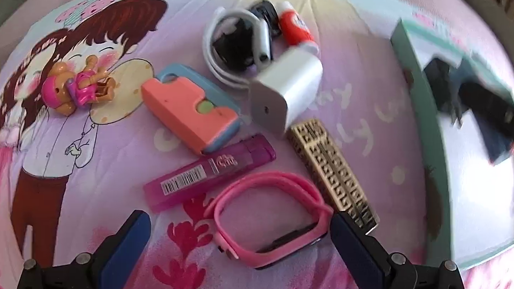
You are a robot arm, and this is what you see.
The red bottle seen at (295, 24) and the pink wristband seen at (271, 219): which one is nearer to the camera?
pink wristband
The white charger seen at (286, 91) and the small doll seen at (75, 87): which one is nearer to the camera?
white charger
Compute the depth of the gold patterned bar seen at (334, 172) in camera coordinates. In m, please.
0.117
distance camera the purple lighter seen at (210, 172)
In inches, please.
4.8
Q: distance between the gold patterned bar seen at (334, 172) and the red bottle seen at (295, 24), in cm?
12.3
